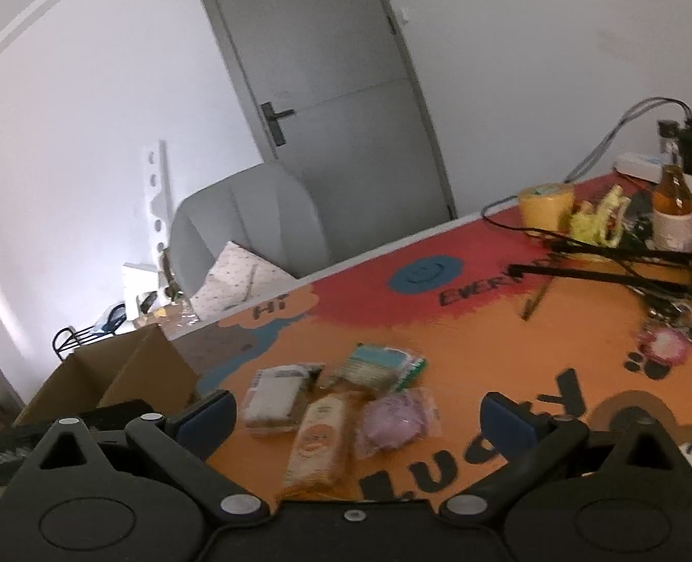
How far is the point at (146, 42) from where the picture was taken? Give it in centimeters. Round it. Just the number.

153

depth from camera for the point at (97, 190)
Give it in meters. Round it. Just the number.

1.75

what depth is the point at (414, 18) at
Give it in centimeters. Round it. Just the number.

145

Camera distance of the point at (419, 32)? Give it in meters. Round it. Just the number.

1.47

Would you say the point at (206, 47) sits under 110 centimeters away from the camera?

no

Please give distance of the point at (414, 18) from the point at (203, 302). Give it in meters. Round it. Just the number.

1.50

